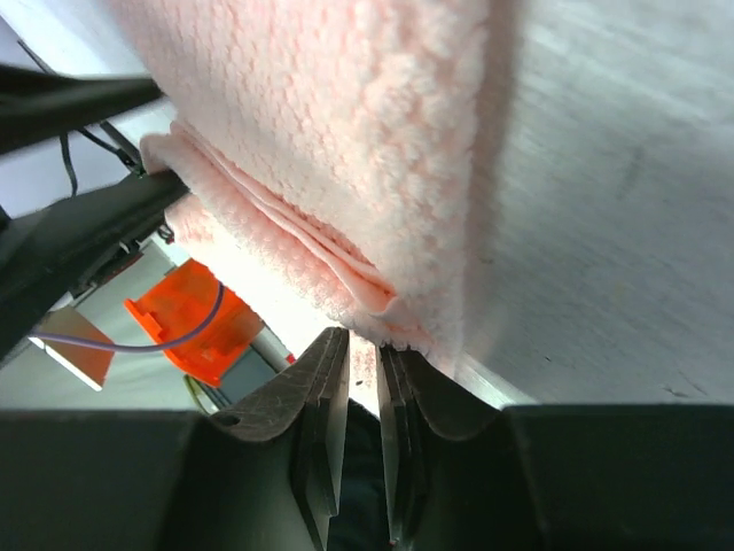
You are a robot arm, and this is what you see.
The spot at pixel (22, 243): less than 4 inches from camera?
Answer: No.
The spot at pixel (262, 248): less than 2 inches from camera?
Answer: No.
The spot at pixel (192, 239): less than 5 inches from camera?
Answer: No.
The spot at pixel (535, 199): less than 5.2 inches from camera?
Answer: Yes.
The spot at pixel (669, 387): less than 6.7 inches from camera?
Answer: Yes.
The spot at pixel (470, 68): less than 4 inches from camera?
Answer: Yes.
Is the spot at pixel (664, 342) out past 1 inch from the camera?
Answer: Yes.
